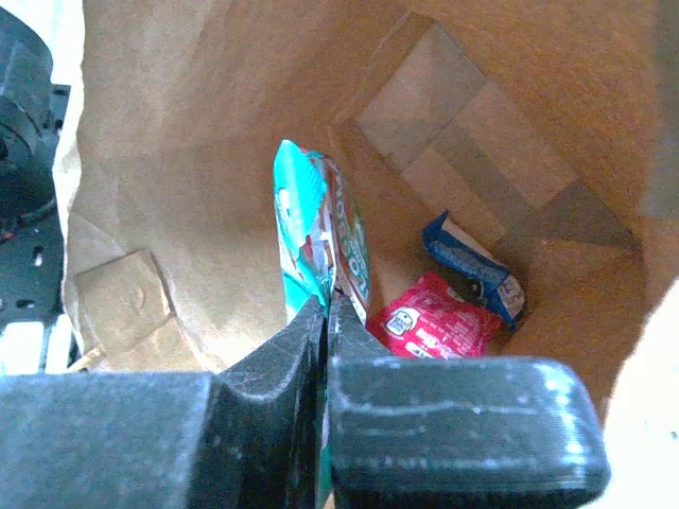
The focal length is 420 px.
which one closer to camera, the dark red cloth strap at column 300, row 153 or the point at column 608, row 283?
This photo doesn't show any dark red cloth strap.

At which pixel can you see a small red packet, and how far away, in centimeters?
column 440, row 318, 33.6 cm

Where in the image do you see a blue packet, and how far from the camera (in centimeters)?
column 472, row 265, 35.4 cm

